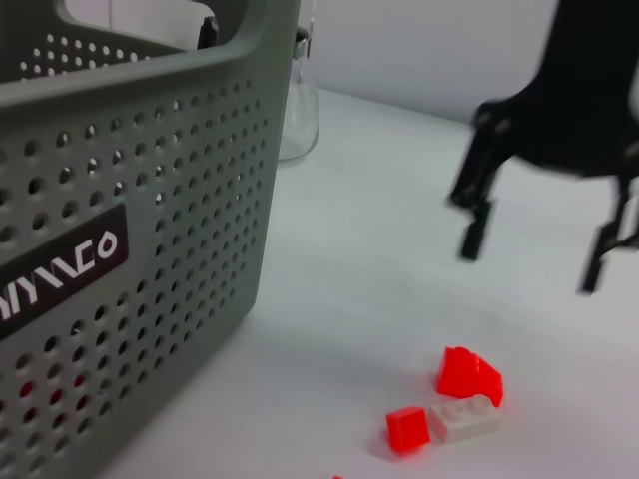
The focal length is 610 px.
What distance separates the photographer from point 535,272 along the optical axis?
1.448 ft

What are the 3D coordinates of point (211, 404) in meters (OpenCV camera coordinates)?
(-0.047, 0.075, 0.283)

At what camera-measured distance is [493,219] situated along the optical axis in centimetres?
52.1

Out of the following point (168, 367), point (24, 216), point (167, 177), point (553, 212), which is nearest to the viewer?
point (24, 216)

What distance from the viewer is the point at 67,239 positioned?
0.175m

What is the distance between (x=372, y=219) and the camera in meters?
0.489

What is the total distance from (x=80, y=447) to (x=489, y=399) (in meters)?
0.187

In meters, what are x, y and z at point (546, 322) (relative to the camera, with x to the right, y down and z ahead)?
(0.146, 0.049, 0.384)

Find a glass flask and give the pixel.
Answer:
(298,120)

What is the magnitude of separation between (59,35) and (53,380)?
10.14 inches

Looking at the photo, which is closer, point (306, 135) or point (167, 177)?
point (167, 177)

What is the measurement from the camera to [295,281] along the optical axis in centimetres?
38.8

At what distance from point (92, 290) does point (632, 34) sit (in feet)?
0.744

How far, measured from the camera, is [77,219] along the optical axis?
177 mm

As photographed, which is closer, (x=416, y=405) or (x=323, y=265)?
(x=416, y=405)

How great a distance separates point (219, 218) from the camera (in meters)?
0.259

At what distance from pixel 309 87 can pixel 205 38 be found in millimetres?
109

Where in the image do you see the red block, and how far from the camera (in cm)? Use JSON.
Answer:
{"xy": [469, 374], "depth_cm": 30.8}

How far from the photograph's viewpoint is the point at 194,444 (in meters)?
0.261
